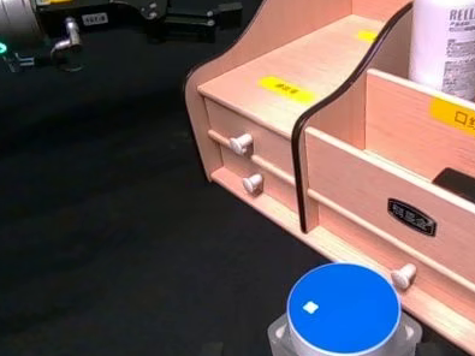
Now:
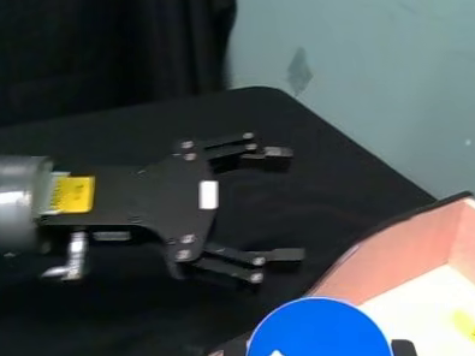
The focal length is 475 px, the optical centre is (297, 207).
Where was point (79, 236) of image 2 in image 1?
[71, 20]
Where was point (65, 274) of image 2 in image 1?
[69, 43]
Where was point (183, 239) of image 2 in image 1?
[150, 6]
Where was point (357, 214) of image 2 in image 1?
hidden
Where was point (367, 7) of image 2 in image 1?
out of view
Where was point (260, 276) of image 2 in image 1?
[213, 22]
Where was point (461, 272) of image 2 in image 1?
[363, 16]
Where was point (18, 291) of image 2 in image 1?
[21, 134]
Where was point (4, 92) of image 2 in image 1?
out of view
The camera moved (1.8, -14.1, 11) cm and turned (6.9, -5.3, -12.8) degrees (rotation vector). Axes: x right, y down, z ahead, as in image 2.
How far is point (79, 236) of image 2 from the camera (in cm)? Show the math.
In image 1: (71, 20)
Lens distortion: small
With the camera's turn undone = (71, 20) rotated by (-6.9, 5.3, 12.8) degrees = (167, 51)
Disparity in y = 51 - 236 = -185 px
Pixels from centre = 51 - 207 = -156 px
Depth = (focal length × move down - pixels from centre × move ahead) / disparity = (475 × (-14.1) - (-156) × 11) / (-185) = (-6697.5 - (-1716)) / (-185) = -4981.5 / (-185) = 26.9 cm
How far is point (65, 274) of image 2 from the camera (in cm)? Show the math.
In image 1: (69, 43)
Lens distortion: small
With the camera's turn undone = (69, 43) rotated by (-6.9, 5.3, 12.8) degrees = (160, 71)
Disparity in y = 71 - 274 = -203 px
Pixels from centre = 71 - 207 = -136 px
Depth = (focal length × move down - pixels from centre × move ahead) / disparity = (475 × (-14.1) - (-136) × 11) / (-203) = (-6697.5 - (-1496)) / (-203) = -5201.5 / (-203) = 25.6 cm
